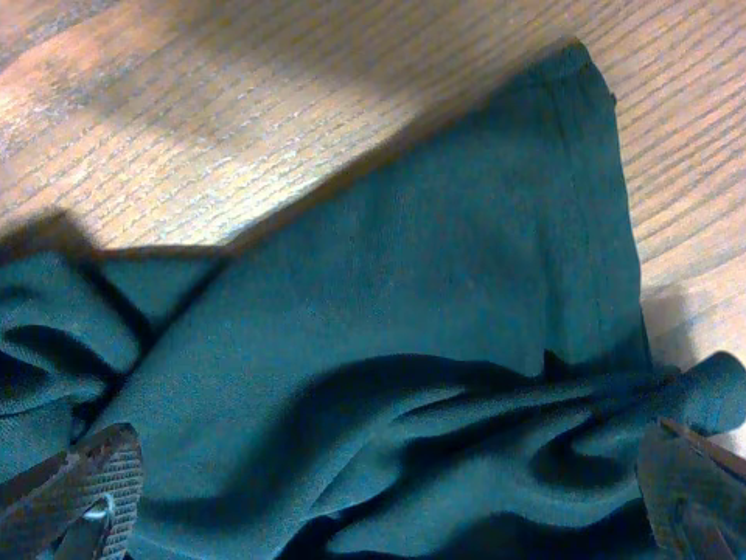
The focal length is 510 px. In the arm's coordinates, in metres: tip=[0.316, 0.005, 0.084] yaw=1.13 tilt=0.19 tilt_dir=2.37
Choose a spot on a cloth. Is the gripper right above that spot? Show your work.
Cloth: pixel (387, 388)
Where the gripper would land: (371, 316)
Gap right in the image: about 0.006 m
Gap up in the image: about -0.027 m
Image right, in the arm's axes = (cos(yaw), sin(yaw)) = (cos(1.13), sin(1.13)) = (0.427, 0.904)
Image up, in the arm's axes = (-sin(yaw), cos(yaw)) = (-0.904, 0.427)
Move = gap right * image right + gap up * image up = 0.006 * (0.427, 0.904) + (-0.027) * (-0.904, 0.427) = (0.027, -0.006) m
Target = tip + move = (0.316, 0.005) + (0.027, -0.006) = (0.343, -0.001) m
Distance to move = sqrt(0.027^2 + (-0.006)^2) = 0.028 m
Lined up (within 0.02 m)? 0.028 >= 0.02, so no
